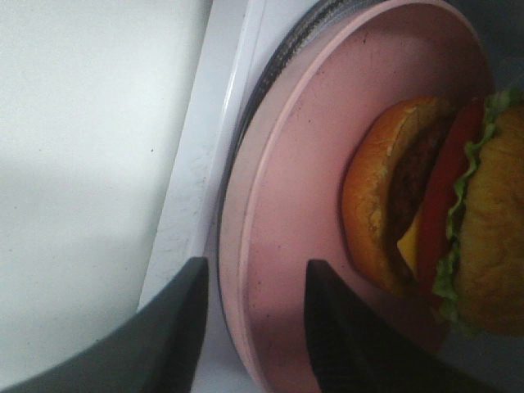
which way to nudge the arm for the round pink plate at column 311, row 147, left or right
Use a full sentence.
From the hand's current position, the round pink plate at column 311, row 147 is to the right.
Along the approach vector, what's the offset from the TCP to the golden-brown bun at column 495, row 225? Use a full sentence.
Only counting the approach direction, the golden-brown bun at column 495, row 225 is forward of the fingertip plane by 18 millimeters.
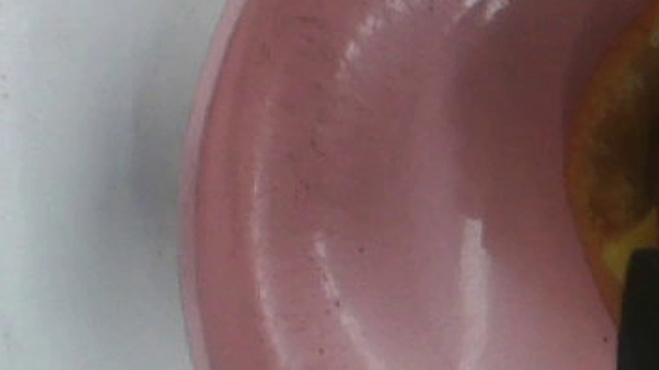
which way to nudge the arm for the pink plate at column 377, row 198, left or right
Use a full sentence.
From the hand's current position, the pink plate at column 377, row 198 is to the right.
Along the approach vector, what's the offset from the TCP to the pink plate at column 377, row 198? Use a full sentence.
Only counting the approach direction, the pink plate at column 377, row 198 is forward of the fingertip plane by 69 millimeters.
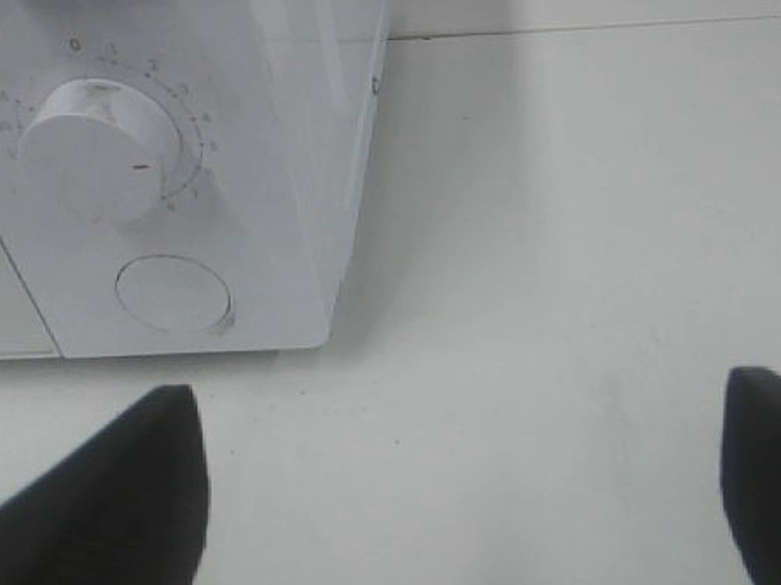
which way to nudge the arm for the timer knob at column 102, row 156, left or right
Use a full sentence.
From the hand's current position, the timer knob at column 102, row 156 is to the left.
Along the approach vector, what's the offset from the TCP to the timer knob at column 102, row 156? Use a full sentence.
Only counting the approach direction, the timer knob at column 102, row 156 is forward of the fingertip plane by 118 millimeters.
